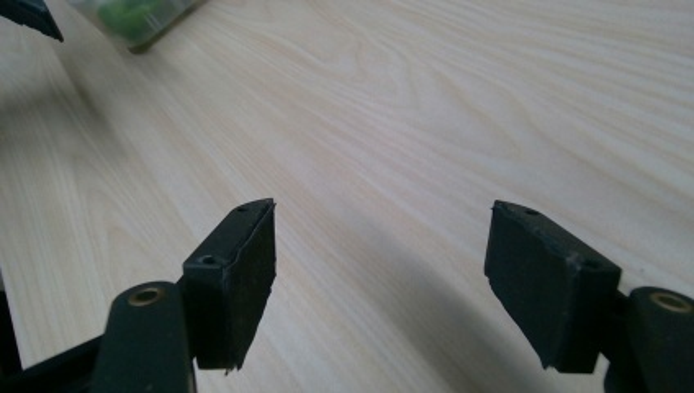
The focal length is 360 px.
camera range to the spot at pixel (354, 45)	22 centimetres
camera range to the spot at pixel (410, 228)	15 centimetres
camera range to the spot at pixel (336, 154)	18 centimetres
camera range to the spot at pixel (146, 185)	22 centimetres
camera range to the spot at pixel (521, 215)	9 centimetres
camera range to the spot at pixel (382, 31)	22 centimetres
